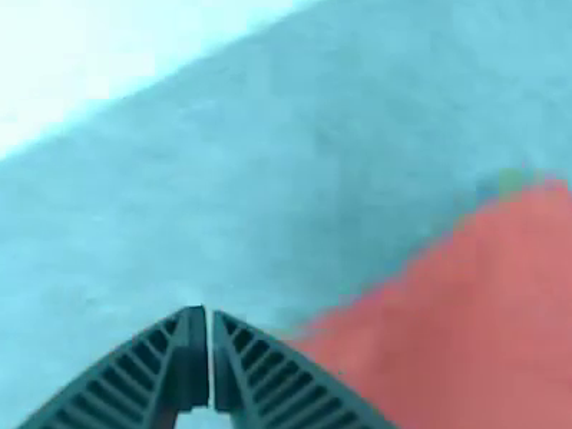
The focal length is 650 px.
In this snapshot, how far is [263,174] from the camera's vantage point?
1.156 feet

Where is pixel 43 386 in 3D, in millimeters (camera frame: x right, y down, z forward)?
(-121, 86, 316)

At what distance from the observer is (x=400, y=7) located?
388 millimetres

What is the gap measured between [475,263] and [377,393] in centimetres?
7.9

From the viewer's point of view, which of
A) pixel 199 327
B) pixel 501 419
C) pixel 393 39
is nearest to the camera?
pixel 199 327

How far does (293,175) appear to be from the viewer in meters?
0.350

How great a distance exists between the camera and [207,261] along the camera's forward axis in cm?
33.5

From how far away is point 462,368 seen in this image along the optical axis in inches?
11.84

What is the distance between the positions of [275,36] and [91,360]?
21.5cm

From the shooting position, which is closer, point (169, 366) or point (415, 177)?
point (169, 366)

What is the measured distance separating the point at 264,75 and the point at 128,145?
9.0 centimetres

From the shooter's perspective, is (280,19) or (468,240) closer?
(468,240)

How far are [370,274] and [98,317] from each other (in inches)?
5.53

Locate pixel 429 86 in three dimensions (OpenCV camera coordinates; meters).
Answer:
(0.079, -0.070, 0.363)

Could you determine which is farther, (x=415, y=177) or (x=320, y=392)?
(x=415, y=177)

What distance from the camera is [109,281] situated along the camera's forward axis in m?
0.335

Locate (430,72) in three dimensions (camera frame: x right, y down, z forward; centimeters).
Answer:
(8.0, -7.9, 36.7)

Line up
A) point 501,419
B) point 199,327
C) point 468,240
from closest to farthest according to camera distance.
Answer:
point 199,327 < point 501,419 < point 468,240

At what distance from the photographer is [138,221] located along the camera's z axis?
0.348 metres

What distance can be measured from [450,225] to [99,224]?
186 mm

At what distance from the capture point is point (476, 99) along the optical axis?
357 mm

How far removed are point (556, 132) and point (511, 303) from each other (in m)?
0.096

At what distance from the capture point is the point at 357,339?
0.310 m
